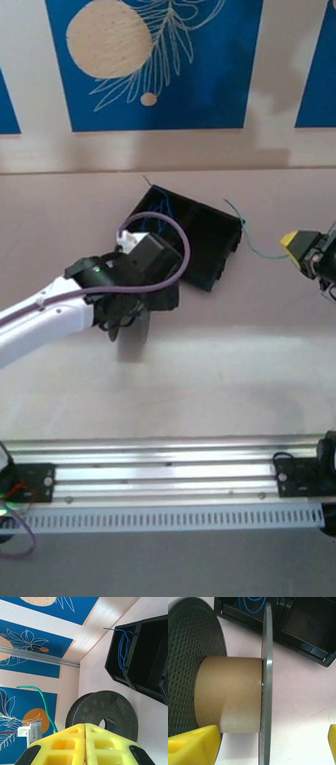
To point right at the brown cardboard core at (229, 695), I need to shift 40 mm left and 6 mm up.
The left/right gap between the gripper fingers and the black perforated spool at (191, 667) measures 70 mm left.
The estimated depth of the black perforated spool at (191, 667) from the camera is 116 mm.
Moving straight along its axis, the tool tip reaches the level of the brown cardboard core at (229, 695) after 38 mm.
To point straight at the black perforated spool at (191, 667), the robot's hand shifts in its camera picture up.
